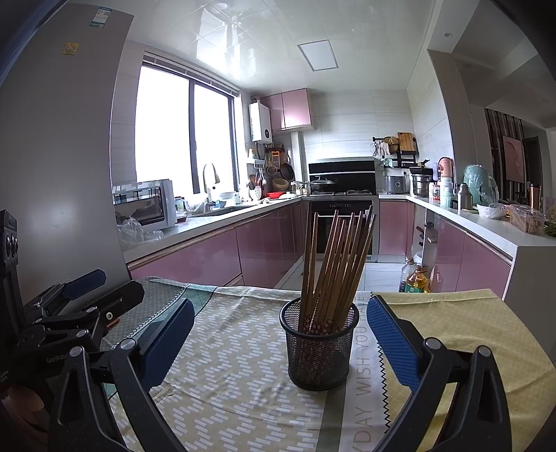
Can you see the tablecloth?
yep
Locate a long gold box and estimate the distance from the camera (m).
No long gold box in view, so I can't say.
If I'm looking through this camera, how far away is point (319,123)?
~2.61 m
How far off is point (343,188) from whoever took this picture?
~2.56 m
